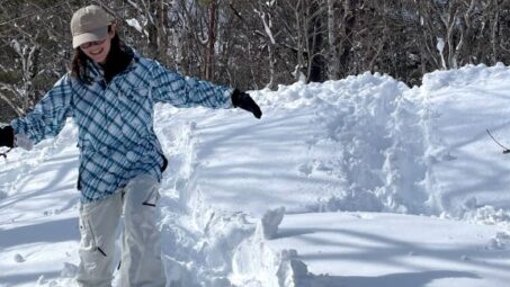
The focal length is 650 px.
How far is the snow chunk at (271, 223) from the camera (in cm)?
398.0
